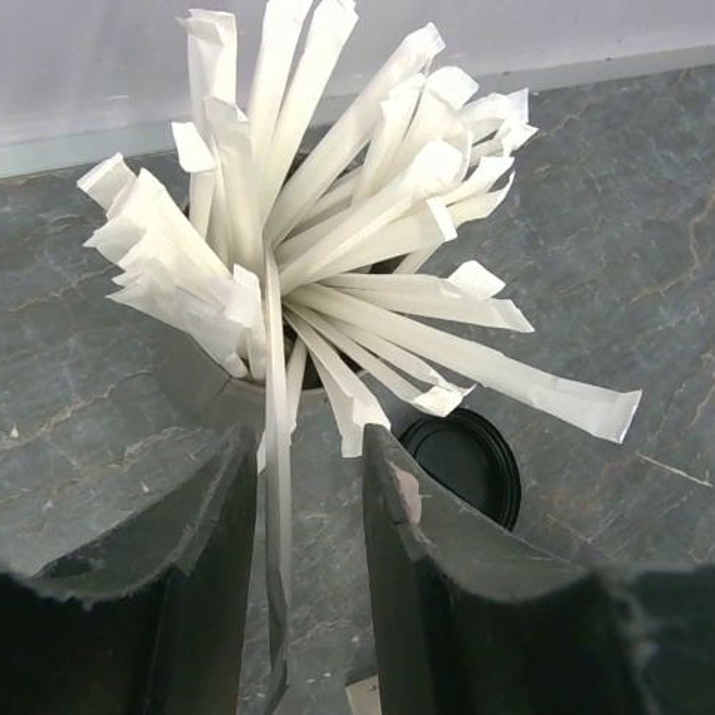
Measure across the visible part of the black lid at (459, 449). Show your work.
Physical size ≈ 8.2 cm
Endpoints: (419, 420), (521, 493)
Size in pixels = √((521 − 419)² + (493 − 420)²) = 125 px
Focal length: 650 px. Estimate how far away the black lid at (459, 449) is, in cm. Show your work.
Distance from the camera = focal length × physical size ÷ size in pixels = 650 × 8.2 ÷ 125 = 42.6 cm
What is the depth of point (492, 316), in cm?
20.7
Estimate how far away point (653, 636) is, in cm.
3.1
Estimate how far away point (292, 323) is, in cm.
21.8
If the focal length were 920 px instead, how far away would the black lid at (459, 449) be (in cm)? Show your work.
Distance from the camera = focal length × physical size ÷ size in pixels = 920 × 8.2 ÷ 125 = 60.4 cm
